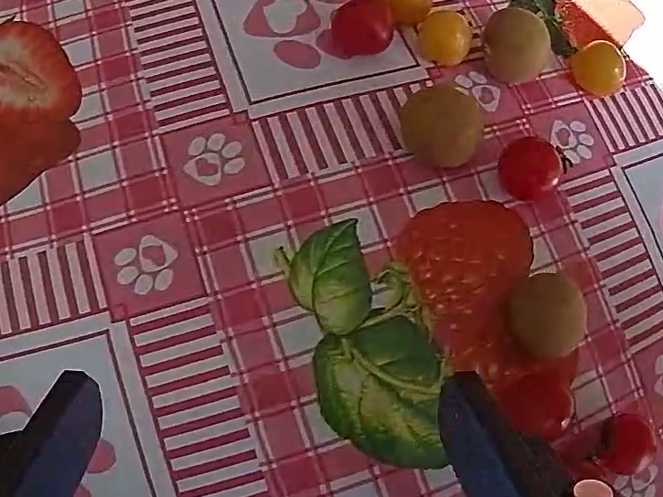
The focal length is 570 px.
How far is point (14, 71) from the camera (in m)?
0.19
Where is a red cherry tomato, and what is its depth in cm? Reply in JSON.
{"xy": [529, 164], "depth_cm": 16.5}
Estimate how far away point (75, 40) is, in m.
0.20
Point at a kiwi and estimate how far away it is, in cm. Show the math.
Position in the image: (438, 115)
Endpoints: (402, 106), (480, 145)
Apparent size = sqrt((480 - 402)^2 + (145 - 106)^2) = 87 px
Actual size ≈ 2.7 cm
Depth = focal length * actual size / apparent size = 570 * 2.7 / 87 = 17.7 cm
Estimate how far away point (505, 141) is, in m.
0.19
